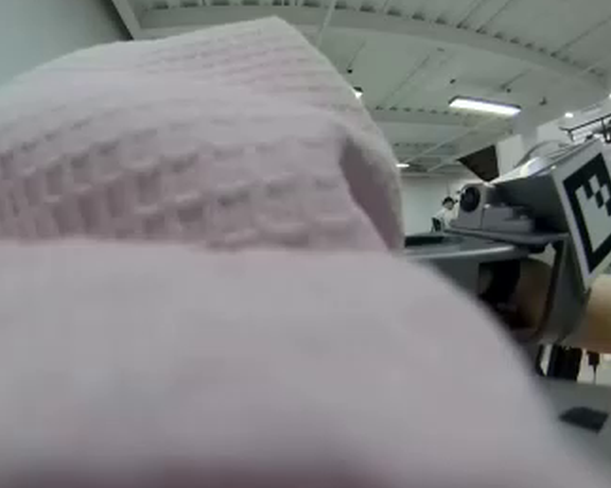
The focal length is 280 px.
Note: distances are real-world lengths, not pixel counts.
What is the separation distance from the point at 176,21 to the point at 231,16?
44.7 centimetres

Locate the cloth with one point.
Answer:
[150, 303]

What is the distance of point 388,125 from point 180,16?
2614 mm

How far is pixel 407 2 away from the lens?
6.601 feet

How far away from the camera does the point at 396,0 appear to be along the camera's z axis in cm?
198.1

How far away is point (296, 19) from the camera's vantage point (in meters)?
1.925

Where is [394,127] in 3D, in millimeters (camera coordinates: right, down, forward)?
(1134, -1396, 3389)

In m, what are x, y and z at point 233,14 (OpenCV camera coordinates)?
(-0.486, -1.828, 1.798)

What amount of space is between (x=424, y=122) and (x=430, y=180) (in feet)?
2.505

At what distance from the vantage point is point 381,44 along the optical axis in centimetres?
228.8

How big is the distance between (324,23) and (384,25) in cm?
59.0

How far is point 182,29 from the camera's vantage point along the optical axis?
172.4 centimetres

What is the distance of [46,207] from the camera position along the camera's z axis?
50mm

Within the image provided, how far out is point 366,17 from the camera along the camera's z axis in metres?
2.092

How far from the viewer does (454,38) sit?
233.9 centimetres
